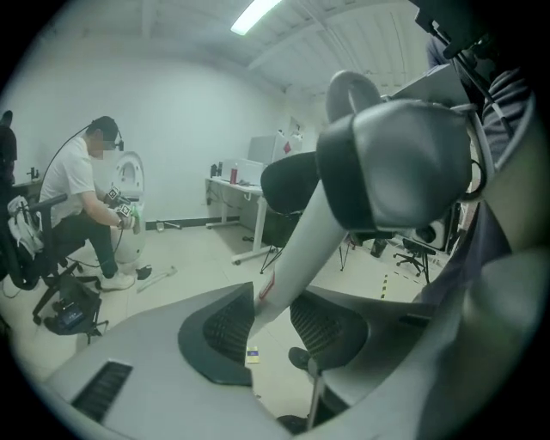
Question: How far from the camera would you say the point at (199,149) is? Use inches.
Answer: 60.3 in

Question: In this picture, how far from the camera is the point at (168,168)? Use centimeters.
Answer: 136.2 cm

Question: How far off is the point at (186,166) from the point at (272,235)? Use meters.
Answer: 1.486 m

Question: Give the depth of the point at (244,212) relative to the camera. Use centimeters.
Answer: 214.6 cm

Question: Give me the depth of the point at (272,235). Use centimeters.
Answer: 162.7 cm

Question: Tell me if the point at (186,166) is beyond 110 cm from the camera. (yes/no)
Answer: yes

